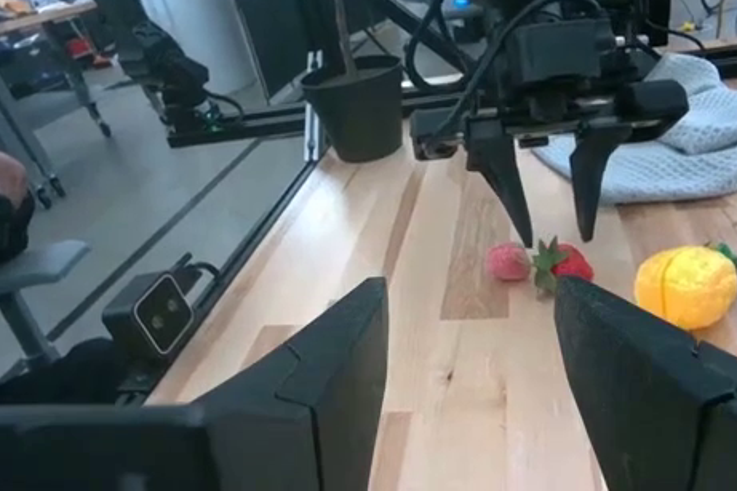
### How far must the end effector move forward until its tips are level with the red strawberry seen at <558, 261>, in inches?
8.2 inches.

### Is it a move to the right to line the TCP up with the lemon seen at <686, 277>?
Yes.

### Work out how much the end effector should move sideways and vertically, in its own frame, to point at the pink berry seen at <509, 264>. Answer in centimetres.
4.8 centimetres right, 10.8 centimetres down.

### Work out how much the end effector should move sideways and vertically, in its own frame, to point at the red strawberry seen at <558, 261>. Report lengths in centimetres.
7.6 centimetres right, 9.6 centimetres down.

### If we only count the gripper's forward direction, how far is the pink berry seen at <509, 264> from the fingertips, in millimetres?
227 millimetres.

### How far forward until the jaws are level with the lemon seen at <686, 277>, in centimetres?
15.7 centimetres.

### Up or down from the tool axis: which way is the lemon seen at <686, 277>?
Down.

